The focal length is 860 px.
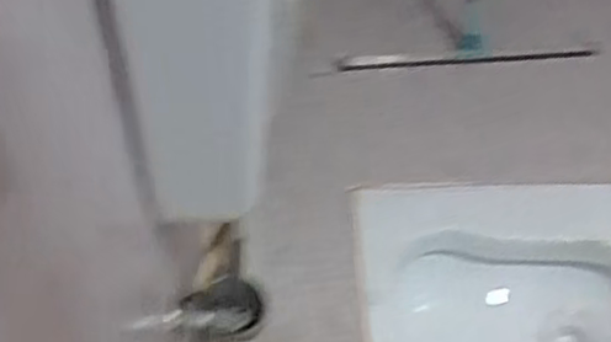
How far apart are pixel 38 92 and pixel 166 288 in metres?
0.32

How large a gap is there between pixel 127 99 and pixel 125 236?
6.87 inches

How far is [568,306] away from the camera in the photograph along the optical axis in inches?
57.95

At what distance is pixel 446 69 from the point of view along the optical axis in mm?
1810

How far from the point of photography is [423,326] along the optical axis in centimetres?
142.9

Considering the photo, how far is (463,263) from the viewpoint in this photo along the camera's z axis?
1.45 meters

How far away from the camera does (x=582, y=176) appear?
60.17 inches

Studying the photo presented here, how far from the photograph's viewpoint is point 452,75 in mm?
1805

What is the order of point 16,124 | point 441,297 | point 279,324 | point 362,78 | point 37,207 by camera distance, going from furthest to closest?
point 362,78 → point 441,297 → point 279,324 → point 37,207 → point 16,124

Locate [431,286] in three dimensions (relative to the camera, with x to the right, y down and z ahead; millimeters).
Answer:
(215, 196, 1444)

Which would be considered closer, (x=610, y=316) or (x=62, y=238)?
(x=62, y=238)

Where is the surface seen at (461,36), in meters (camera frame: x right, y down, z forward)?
(0.320, -0.277, 1.760)

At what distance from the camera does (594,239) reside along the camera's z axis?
4.865 ft

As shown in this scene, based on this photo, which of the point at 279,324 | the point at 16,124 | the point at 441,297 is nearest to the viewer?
the point at 16,124

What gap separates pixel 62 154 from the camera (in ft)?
2.73

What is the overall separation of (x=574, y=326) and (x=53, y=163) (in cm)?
99.8

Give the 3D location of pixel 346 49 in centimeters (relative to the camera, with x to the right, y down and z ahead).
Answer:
(8.2, -23.8, 169.7)

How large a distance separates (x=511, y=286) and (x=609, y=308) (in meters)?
0.18

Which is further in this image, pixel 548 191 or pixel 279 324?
pixel 548 191

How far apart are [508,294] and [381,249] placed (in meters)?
0.24

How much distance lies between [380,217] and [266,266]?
247 mm

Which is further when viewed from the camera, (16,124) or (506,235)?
(506,235)

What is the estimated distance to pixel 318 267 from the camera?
1377 millimetres
